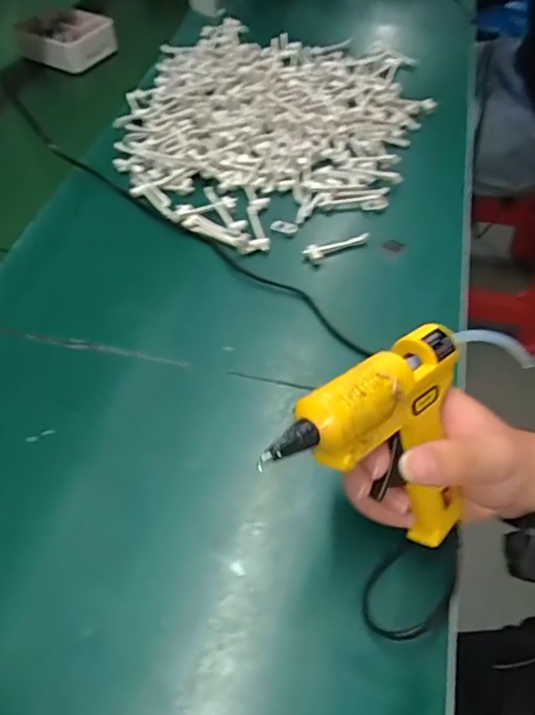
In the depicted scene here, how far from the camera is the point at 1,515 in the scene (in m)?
0.375

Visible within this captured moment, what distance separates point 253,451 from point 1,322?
26.1 centimetres

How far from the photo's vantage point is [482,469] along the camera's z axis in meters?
0.276

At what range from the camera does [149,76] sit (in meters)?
0.718

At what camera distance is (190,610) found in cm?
33.6

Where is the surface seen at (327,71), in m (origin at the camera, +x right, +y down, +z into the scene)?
(0.081, -0.387, 0.718)

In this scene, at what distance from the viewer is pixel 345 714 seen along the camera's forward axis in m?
0.303

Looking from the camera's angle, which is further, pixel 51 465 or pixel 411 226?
pixel 411 226

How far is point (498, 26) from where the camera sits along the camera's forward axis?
5.017ft

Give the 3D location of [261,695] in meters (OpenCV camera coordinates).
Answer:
(-0.003, 0.198, 0.311)

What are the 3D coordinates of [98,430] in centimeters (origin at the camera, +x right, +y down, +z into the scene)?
(-13.2, 5.7, 41.2)

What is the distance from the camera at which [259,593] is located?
340 mm

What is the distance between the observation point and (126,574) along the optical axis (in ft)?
1.149

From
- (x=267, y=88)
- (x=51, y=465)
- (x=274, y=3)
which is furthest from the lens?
(x=274, y=3)

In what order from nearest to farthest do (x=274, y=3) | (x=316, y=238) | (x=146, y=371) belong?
(x=146, y=371) → (x=316, y=238) → (x=274, y=3)

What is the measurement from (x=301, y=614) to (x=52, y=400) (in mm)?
247

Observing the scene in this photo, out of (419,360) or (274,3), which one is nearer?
(419,360)

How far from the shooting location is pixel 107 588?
1.132 feet

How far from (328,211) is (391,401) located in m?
0.346

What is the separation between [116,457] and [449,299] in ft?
1.194

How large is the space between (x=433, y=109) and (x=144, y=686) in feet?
2.254

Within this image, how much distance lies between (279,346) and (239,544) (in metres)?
0.173

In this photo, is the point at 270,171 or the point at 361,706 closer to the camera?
the point at 361,706
